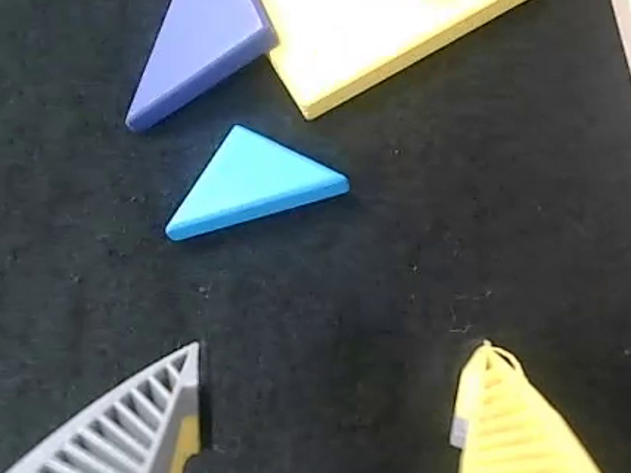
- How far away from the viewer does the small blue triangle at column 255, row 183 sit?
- The depth is 6.7 inches.
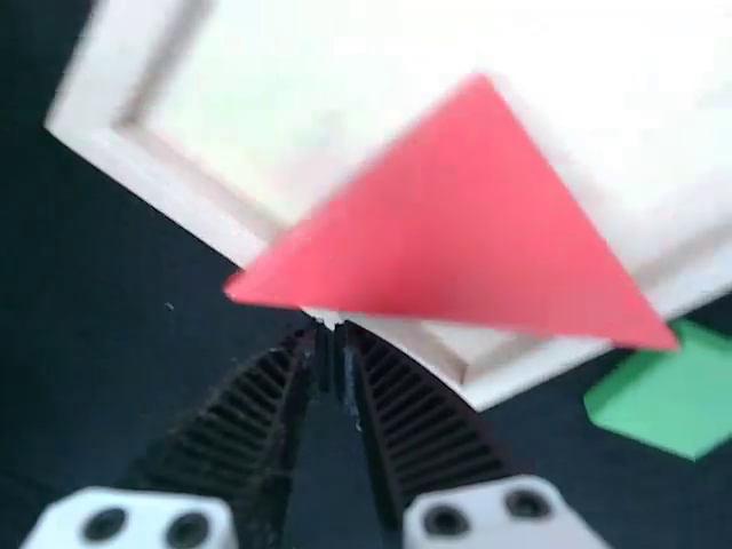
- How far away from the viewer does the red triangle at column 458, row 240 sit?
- The depth is 4.6 inches.
